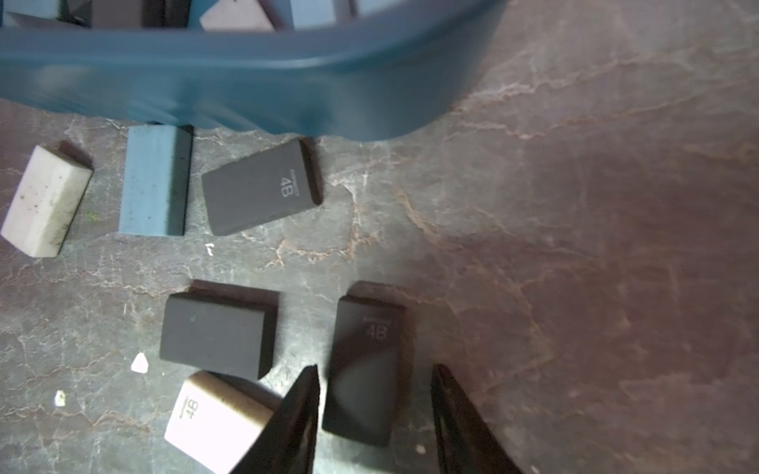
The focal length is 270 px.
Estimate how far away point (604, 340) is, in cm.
8.9
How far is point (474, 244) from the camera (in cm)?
9.8
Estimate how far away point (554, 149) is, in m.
0.095
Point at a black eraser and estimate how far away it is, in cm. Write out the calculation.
Pixel: (259, 190)
Edge pixels: (249, 157), (269, 221)
Size in pixels = sqrt((269 - 249)^2 + (221 - 157)^2) = 67 px
True size: about 2.5 cm
Distance from the camera = focal length * true size / size in pixels = 270 * 2.5 / 67 = 10.1 cm
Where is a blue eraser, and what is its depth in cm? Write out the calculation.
Pixel: (159, 145)
Edge pixels: (124, 177), (187, 183)
Size in pixels = sqrt((187 - 124)^2 + (183 - 177)^2) = 63 px
True size: about 2.6 cm
Distance from the camera = focal length * true size / size in pixels = 270 * 2.6 / 63 = 11.1 cm
